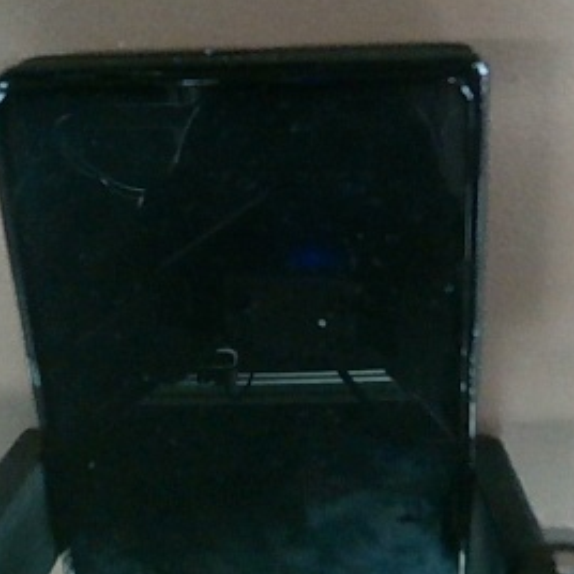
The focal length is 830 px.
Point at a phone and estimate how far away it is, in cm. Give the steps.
Position in the image: (245, 228)
Edges: (31, 360), (472, 360)
Size in the image = 472 - 31 = 441 px
Real size ≈ 6.8 cm
Depth = focal length * real size / size in the image = 830 * 6.8 / 441 = 12.8 cm
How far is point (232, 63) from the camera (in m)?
0.113
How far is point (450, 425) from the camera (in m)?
0.130
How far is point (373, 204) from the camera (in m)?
0.118
